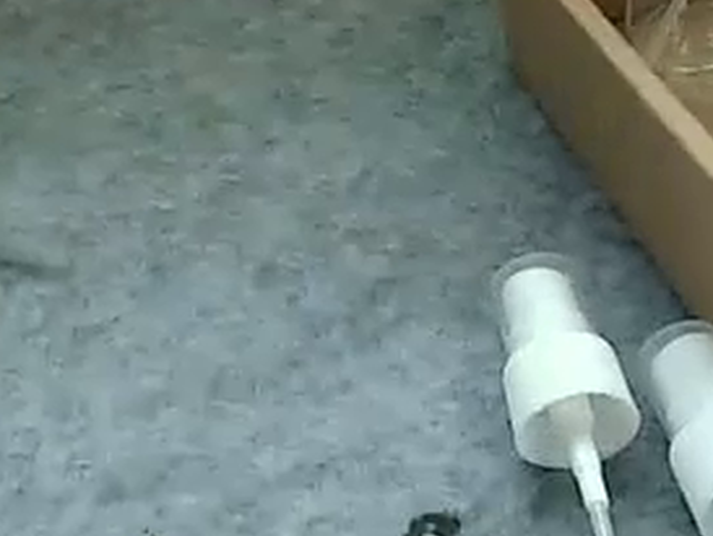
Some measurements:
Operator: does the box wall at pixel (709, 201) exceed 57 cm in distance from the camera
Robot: no
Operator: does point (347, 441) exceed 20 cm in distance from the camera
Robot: yes
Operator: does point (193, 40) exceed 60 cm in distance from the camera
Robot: no
